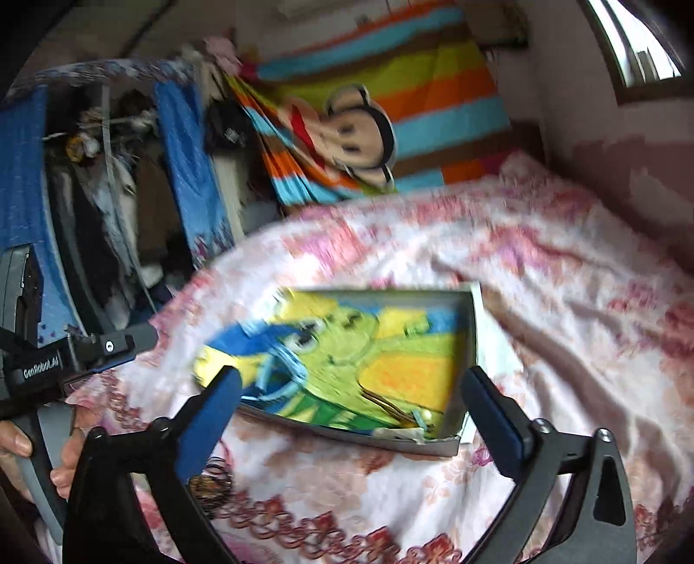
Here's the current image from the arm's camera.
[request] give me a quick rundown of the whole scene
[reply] A shallow box with a colorful cartoon picture inside sits on a pink and white floral bedspread, holding a few small items including a light blue looped one. Two dark gripper fingers frame it from below, and a hand holds another gripper device at the left. Behind the bed are a striped cloth with a cartoon face, clothes hanging between blue curtains, and a window at upper right.
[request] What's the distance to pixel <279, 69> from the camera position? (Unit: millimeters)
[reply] 1190
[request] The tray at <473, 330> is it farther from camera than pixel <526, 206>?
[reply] no
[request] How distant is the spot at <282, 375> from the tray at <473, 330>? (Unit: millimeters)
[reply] 230
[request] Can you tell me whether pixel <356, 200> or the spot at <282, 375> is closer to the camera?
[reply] spot at <282, 375>
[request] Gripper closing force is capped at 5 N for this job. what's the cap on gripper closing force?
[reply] The closing force is capped at 5 N.
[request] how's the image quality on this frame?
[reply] It's fairly soft and a bit blurry, with dark corners and a bright window at upper right.
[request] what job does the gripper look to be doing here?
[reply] It looks like small items are being picked from or sorted into a shallow box.
